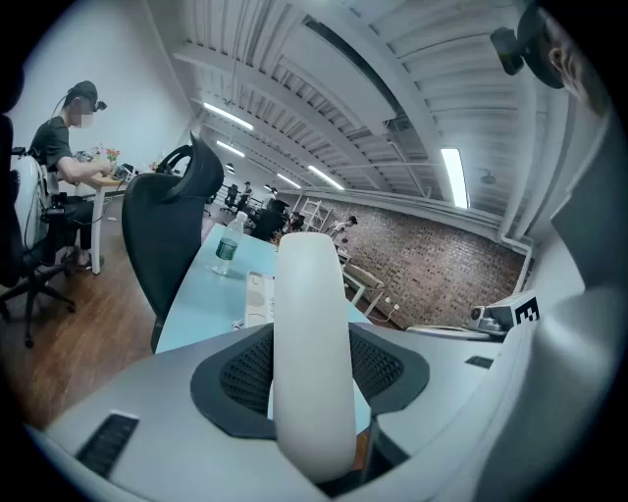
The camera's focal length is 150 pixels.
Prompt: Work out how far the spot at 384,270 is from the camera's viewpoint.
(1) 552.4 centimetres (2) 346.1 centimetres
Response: (2)

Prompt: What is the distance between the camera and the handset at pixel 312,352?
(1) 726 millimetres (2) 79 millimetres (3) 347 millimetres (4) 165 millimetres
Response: (2)

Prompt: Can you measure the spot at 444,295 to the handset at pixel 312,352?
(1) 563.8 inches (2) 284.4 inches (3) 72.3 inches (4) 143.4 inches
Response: (4)

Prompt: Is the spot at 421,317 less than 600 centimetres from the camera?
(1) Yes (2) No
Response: (1)

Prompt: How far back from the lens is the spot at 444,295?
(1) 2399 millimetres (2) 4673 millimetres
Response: (1)

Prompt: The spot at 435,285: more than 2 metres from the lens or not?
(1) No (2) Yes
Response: (2)

